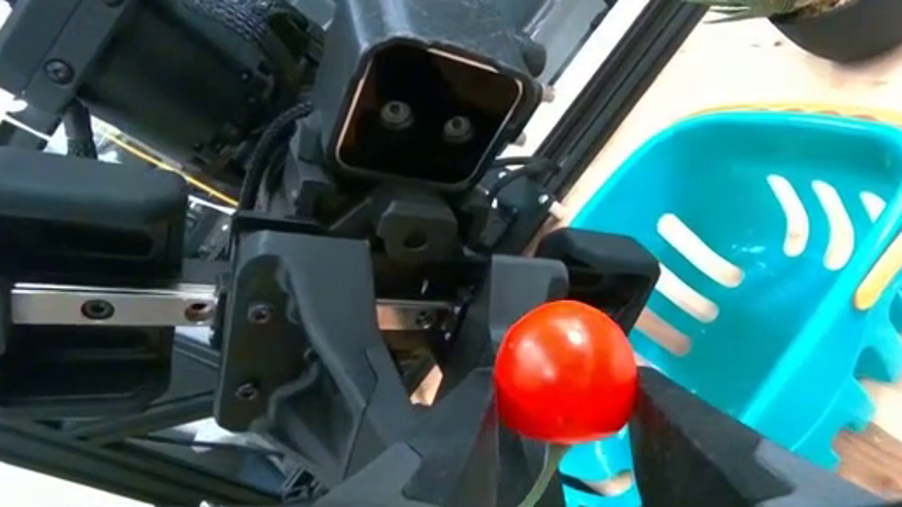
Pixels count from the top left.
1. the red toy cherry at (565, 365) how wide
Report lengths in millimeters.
roughly 25 mm
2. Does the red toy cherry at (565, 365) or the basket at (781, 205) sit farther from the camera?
the basket
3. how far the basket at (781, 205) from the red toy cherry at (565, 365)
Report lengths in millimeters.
roughly 269 mm
